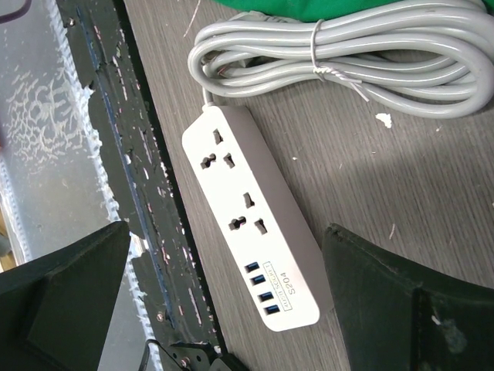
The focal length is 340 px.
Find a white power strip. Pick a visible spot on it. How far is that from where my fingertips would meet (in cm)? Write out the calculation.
Where the fingertips would meet: at (223, 230), depth: about 14.9 cm
White power strip: at (254, 224), depth: about 22.3 cm
Forward = object depth - fingertip depth = 22.3 - 14.9 = 7.4 cm
Right of the fingertips: about 1.9 cm
Down from the fingertips: about 0.5 cm
Total distance = sqrt(forward^2 + right^2 + down^2) = sqrt(7.4^2 + 1.9^2 + 0.5^2) = 7.7 cm
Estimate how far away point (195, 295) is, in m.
0.326
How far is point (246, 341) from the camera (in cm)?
28.9
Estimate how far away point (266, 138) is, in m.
0.242
